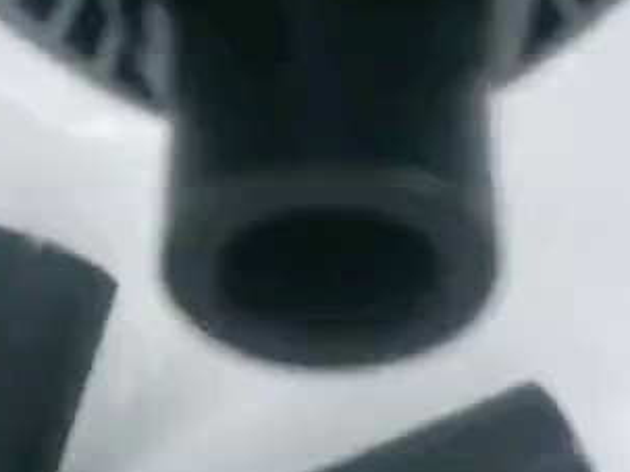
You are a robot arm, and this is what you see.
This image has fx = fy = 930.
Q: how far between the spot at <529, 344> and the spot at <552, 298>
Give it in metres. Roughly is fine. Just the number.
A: 0.01
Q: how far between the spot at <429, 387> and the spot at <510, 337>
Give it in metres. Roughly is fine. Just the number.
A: 0.02
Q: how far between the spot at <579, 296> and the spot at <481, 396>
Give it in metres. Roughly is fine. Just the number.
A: 0.03
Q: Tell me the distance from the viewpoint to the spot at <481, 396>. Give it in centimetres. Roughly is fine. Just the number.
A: 19
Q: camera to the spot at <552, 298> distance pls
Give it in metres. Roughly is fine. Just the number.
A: 0.19
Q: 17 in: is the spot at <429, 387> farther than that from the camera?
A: No.
